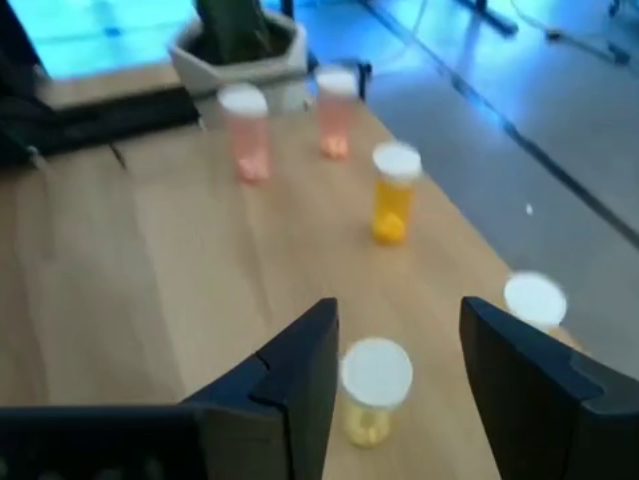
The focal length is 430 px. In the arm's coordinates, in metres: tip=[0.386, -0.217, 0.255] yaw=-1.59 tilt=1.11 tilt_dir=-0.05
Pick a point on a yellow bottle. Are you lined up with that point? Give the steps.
Yellow bottle: at (370, 387)
Spot straight below the gripper: (385, 402)
Gap right in the picture ≈ -0.005 m
Gap up in the picture ≈ 0.005 m
Picture right, in the arm's axes = (cos(yaw), sin(yaw)) = (cos(-1.59), sin(-1.59)) = (-0.019, -1.000)
Picture up, in the arm's axes = (-sin(yaw), cos(yaw)) = (1.000, -0.019)
Move = gap right × picture right + gap up × picture up = -0.005 × (-0.019, -1.000) + 0.005 × (1.000, -0.019) = (0.005, 0.005) m
New position = tip + move = (0.386, -0.217) + (0.005, 0.005) = (0.391, -0.212) m
Distance to move = √(0.005² + 0.005²) = 0.007 m
Lined up (within 0.02 m)? 0.007 < 0.02, so yes
